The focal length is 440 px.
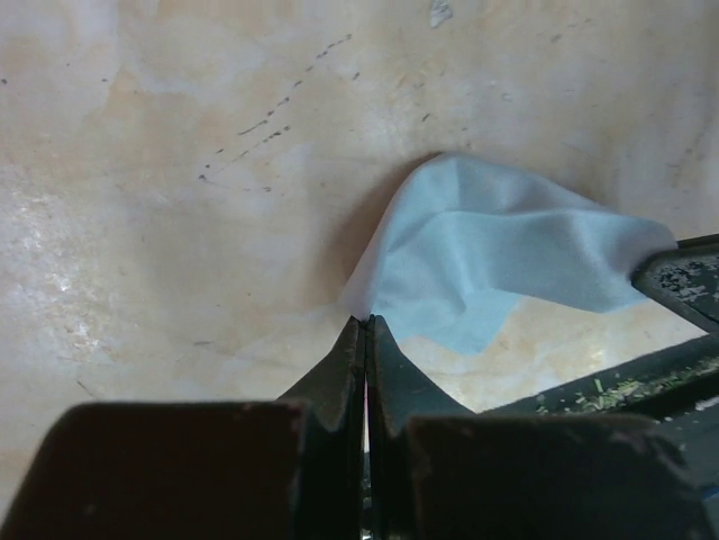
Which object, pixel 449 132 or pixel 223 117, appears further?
pixel 449 132

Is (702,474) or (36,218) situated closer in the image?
(36,218)

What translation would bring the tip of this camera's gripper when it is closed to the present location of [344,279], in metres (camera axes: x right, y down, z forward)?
(-0.009, -0.016, 0.017)

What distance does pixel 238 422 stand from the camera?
0.033 meters

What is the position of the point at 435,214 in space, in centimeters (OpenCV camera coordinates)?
(2.5, -2.0, 15.6)

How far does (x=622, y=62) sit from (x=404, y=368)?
15.8cm

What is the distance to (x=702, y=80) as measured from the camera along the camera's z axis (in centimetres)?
18.3

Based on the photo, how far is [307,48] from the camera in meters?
0.142

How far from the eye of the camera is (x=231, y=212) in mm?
149

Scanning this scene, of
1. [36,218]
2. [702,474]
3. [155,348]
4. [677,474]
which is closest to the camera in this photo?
[677,474]

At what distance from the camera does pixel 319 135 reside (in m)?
0.150

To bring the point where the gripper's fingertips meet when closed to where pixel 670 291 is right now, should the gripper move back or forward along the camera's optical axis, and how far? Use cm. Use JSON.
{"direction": "back", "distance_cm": 2.0}

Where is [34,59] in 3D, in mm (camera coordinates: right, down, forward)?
(-95, -60, 124)

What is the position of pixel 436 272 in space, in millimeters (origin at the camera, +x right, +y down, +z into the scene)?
(25, 1, 156)

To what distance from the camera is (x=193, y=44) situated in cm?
13.3

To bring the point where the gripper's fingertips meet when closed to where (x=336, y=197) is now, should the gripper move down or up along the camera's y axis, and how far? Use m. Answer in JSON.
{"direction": "up", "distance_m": 0.045}

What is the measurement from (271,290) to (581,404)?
182 millimetres

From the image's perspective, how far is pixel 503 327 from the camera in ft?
0.627

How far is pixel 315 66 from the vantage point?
14.4cm

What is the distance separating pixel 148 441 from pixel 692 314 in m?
0.148

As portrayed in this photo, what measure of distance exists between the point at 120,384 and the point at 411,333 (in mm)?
107

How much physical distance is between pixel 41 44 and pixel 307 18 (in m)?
0.077

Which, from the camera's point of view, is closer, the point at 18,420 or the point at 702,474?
the point at 18,420

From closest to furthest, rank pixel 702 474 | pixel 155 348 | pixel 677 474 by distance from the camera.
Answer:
pixel 677 474, pixel 155 348, pixel 702 474

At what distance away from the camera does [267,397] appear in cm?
17.1

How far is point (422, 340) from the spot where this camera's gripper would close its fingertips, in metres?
0.041

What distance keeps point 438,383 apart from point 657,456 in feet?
0.536
